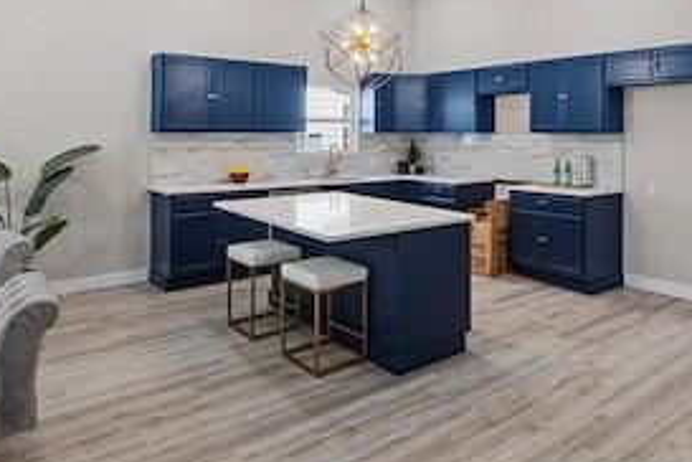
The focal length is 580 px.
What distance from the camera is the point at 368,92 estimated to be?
730 cm

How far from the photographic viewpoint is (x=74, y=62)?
5.66 m

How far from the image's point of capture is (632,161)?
514 centimetres

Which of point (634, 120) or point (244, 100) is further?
point (244, 100)

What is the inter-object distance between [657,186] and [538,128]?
1.33m

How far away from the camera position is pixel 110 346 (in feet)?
14.8

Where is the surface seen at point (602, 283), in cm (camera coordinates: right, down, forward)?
(238, 45, 517)

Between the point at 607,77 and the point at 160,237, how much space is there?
4422 mm

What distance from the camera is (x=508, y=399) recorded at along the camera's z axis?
336cm

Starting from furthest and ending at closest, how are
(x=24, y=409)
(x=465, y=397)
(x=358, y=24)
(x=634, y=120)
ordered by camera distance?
(x=634, y=120) > (x=358, y=24) > (x=465, y=397) > (x=24, y=409)

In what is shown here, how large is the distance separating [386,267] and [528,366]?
109 centimetres

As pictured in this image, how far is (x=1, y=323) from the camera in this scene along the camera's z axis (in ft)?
9.20

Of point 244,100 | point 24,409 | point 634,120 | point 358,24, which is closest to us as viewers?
point 24,409

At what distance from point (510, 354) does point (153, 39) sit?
450 centimetres

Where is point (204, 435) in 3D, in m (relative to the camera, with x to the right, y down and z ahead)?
(-0.63, 0.94, 3.25)

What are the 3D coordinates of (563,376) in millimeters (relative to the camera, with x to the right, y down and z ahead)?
(1361, 857, 3573)

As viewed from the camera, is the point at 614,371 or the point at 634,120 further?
the point at 634,120

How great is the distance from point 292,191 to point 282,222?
2.52 meters

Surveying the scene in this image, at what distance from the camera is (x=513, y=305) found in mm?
4986

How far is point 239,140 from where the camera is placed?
21.6 ft

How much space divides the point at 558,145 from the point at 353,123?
266 centimetres

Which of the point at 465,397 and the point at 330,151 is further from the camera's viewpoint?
the point at 330,151

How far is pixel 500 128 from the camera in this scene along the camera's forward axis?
6561 millimetres
